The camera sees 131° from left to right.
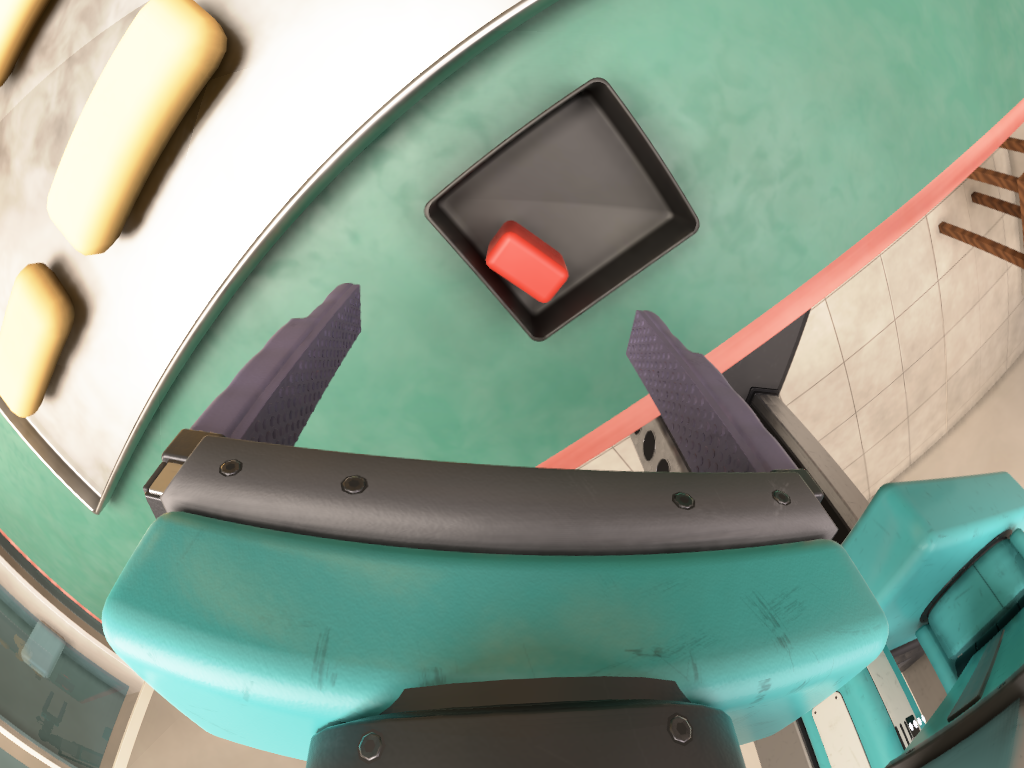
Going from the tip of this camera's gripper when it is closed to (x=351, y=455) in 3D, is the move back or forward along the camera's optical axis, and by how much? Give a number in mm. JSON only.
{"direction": "back", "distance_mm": 129}

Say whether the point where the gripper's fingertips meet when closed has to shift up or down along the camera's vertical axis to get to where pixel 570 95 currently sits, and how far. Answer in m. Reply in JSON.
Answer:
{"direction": "up", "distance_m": 0.139}

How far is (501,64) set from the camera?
0.817 feet

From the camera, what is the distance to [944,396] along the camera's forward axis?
1469mm

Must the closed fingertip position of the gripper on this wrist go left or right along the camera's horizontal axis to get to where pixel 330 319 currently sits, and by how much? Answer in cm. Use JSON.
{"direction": "left", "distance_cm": 6.1}

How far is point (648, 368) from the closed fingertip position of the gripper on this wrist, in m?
0.072

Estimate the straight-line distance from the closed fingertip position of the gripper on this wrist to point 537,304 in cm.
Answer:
13.4

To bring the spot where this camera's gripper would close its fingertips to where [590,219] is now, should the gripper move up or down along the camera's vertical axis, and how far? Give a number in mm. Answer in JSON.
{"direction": "up", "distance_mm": 87}

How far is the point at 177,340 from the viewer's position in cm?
32.6

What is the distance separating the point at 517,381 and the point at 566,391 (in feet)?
0.140

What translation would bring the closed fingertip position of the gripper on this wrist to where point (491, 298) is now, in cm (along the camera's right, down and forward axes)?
(-0.9, -3.4, 12.7)

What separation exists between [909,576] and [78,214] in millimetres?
743

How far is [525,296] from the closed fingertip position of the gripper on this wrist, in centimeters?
13.0

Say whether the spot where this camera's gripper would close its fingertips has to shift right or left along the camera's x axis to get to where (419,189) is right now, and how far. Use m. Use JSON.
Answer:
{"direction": "left", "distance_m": 0.058}

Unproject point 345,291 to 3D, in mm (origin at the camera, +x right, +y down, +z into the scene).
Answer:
(-72, -40, 182)

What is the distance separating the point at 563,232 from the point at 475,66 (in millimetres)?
135

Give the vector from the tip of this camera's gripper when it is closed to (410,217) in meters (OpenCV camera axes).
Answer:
(-0.066, -0.088, 0.094)

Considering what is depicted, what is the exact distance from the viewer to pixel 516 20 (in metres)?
0.215

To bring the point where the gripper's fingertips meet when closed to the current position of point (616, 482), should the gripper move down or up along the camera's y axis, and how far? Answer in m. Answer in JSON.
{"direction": "down", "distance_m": 0.048}

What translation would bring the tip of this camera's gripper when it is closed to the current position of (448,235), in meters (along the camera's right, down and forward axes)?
(-0.033, -0.062, 0.062)
